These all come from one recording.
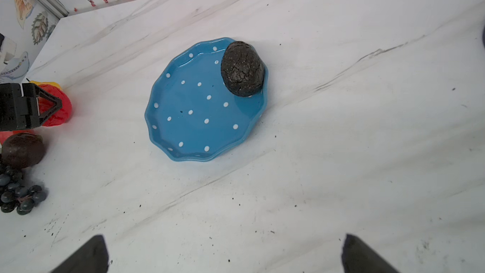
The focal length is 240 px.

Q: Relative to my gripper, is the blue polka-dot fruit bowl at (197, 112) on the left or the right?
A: left
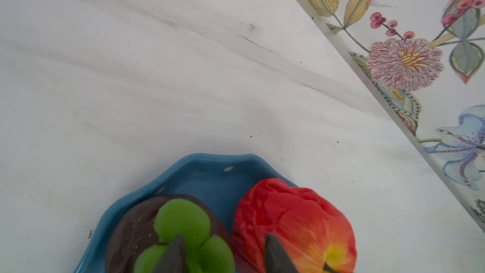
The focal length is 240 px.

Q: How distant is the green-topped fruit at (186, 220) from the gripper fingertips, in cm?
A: approximately 2.0 cm
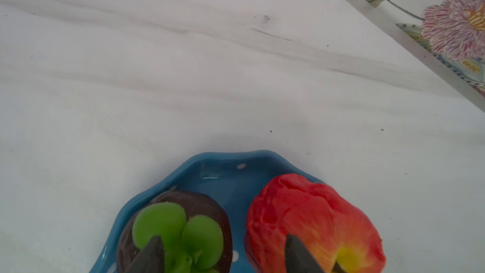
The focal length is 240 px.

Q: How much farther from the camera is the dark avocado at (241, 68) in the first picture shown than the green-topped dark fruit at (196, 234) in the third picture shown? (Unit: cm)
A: 19.0 cm
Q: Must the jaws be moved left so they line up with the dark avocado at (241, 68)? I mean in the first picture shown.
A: nope
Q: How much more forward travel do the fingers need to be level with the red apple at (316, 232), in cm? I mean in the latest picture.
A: approximately 1.7 cm
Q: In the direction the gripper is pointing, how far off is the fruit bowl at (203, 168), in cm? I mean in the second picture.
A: approximately 6.5 cm
